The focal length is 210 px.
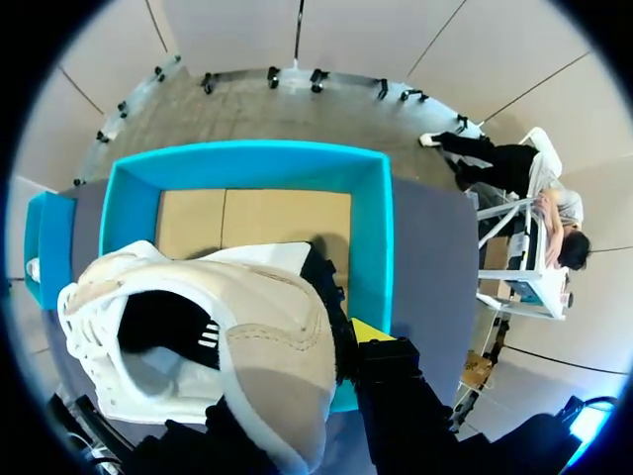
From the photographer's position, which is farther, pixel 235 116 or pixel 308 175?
pixel 235 116

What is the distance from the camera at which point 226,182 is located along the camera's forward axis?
0.923 feet

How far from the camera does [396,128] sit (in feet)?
4.211

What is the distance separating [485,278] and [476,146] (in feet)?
2.791

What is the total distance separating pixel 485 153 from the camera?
0.974m

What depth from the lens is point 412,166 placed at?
4.182ft

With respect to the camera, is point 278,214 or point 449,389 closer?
point 278,214

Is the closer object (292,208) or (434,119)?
(292,208)

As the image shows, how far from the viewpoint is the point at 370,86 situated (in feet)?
4.218

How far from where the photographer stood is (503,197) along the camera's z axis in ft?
4.714

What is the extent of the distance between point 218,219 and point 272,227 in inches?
3.72

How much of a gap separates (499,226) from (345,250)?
986mm

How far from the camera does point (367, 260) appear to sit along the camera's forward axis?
0.262 metres

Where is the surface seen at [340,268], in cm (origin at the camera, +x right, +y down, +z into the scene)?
(1.8, 4.0, 33.4)

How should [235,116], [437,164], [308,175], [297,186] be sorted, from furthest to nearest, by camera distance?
[437,164] → [235,116] → [297,186] → [308,175]

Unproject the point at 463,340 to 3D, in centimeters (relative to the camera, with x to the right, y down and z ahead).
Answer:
(31.5, 22.9, 37.7)

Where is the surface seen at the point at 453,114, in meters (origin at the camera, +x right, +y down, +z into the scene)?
(1.176, -1.230, 1.437)

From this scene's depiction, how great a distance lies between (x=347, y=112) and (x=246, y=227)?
4.218 ft

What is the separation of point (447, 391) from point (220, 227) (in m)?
0.624

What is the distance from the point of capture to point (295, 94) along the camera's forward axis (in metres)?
1.166

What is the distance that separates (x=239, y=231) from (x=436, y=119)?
1838mm

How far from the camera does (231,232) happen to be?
0.307 metres

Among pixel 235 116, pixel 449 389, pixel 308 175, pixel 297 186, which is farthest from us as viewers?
pixel 235 116
